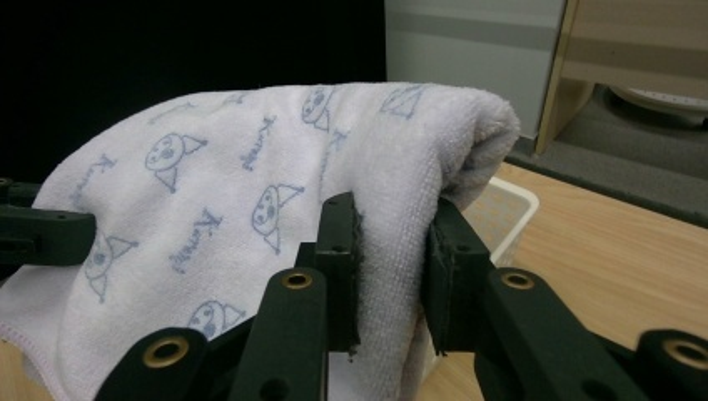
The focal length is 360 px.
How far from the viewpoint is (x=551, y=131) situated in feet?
4.609

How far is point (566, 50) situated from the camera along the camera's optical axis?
1162 mm

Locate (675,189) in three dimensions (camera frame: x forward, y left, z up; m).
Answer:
(1.181, -1.056, 0.034)

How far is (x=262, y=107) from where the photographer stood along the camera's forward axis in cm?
16.3

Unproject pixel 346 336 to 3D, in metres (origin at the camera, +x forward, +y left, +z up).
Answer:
(0.076, 0.001, -0.029)

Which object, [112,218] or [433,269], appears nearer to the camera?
[433,269]

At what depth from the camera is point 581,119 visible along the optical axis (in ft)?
5.113

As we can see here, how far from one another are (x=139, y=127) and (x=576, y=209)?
0.414 m

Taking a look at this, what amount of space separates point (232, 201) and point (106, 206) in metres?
0.063

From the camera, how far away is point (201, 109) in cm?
17.4

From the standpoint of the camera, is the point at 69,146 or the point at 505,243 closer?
the point at 505,243

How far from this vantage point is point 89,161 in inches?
6.39

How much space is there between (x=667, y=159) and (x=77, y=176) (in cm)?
169.7

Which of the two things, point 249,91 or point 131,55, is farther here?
point 131,55

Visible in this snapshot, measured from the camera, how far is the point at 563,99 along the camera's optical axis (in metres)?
1.354

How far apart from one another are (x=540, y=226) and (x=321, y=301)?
0.380 metres

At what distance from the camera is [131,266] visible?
0.135 meters

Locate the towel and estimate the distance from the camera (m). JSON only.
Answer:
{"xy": [251, 167], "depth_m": 0.145}
